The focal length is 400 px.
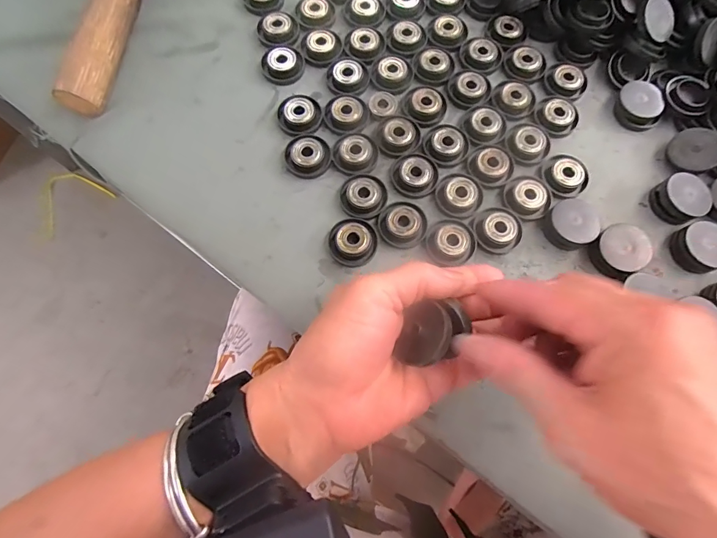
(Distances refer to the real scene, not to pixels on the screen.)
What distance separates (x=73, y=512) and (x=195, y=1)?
353 mm

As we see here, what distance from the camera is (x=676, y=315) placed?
0.132m

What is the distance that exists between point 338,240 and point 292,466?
136 mm

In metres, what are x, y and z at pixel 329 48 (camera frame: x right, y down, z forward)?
(-0.023, -0.172, 0.313)

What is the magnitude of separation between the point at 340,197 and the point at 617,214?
0.639ft

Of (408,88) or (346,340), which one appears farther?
(408,88)

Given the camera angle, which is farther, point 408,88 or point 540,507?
point 408,88

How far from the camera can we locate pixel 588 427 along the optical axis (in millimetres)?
138

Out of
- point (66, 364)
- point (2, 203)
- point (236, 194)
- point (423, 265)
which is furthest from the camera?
point (2, 203)

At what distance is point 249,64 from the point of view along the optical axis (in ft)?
1.033

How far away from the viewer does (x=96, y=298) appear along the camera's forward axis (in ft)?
3.075

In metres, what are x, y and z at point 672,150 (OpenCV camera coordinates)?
(0.225, -0.085, 0.287)

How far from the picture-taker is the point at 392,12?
1.080 ft

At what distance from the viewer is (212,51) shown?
0.317m

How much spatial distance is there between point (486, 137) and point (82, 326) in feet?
3.362

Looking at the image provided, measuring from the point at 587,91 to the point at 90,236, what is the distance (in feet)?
3.567

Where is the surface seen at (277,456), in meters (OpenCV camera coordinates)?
(-0.036, 0.083, 0.177)

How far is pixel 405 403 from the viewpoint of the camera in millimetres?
196

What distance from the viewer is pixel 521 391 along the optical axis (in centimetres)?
15.7

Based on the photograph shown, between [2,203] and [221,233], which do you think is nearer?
[221,233]

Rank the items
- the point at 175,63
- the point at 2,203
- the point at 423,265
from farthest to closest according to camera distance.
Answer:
the point at 2,203, the point at 175,63, the point at 423,265

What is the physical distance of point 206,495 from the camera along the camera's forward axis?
0.569 ft
